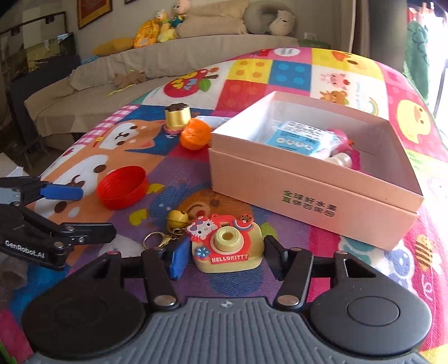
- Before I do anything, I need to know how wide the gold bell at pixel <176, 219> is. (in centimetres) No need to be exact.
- 2 centimetres
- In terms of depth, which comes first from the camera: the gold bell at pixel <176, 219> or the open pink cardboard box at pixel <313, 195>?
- the open pink cardboard box
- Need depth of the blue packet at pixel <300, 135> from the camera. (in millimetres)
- 218 millimetres
